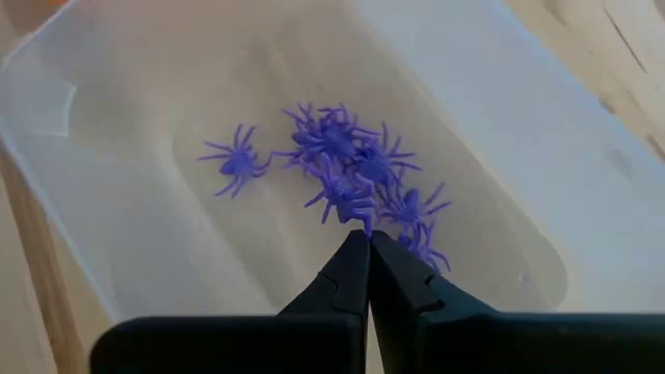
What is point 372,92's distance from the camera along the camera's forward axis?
14.6cm

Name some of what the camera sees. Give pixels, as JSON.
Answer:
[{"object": "clear bin", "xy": [499, 124]}]

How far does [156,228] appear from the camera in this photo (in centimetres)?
16.0

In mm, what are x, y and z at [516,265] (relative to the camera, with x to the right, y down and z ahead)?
(70, 31, 132)

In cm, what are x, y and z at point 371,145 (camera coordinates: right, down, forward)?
(1.4, -1.7, 14.3)

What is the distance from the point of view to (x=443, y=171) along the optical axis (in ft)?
0.46

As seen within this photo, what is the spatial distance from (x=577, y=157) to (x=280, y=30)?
13.8cm

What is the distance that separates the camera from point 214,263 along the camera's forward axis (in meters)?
0.15

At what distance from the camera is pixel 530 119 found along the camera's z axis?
0.446 feet

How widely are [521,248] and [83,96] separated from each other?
22.0cm

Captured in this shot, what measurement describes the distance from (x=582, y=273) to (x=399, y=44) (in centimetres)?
11.8

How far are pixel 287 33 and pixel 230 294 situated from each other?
0.12 metres

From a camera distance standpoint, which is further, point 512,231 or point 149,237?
point 149,237

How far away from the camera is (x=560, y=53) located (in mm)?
136

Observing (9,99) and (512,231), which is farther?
(9,99)

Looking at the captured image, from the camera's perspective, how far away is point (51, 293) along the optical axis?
167mm

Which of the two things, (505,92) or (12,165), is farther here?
(12,165)

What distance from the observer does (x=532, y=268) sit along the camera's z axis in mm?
131
